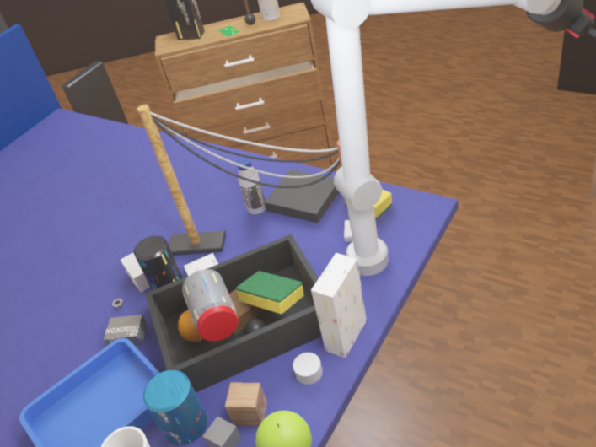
how far the block at 246,404 from the sponge at 270,292
A: 133mm
B: 208mm
B: 208mm
The spot at pixel 70,100 and the block at 246,404: which is further from the camera?
A: the spot at pixel 70,100
B: the block at 246,404
A: the spot at pixel 70,100
Kindly provide the distance between the box at 126,329 and the jar at 210,304.
A: 102mm
B: 224mm
C: 46mm
D: 21mm
B: 224mm
Estimate the distance that separates the spot at pixel 258,191 and the spot at pixel 21,444.
A: 310mm
B: 658mm
B: 658mm
Measure how far the spot at pixel 572,400 and the spot at pixel 233,286 are from each other.
A: 2375mm
B: 4697mm
C: 607mm
D: 1201mm
D: 1201mm
Give the range difference of the spot at pixel 572,400 relative to the jar at 210,304.
A: 804mm
B: 3827mm
C: 1754mm
D: 8350mm
A: 804mm
Along the viewing direction, how far away is the box at 126,329?
A: 2169mm
B: 1167mm
C: 7498mm
D: 4033mm
B: 1167mm
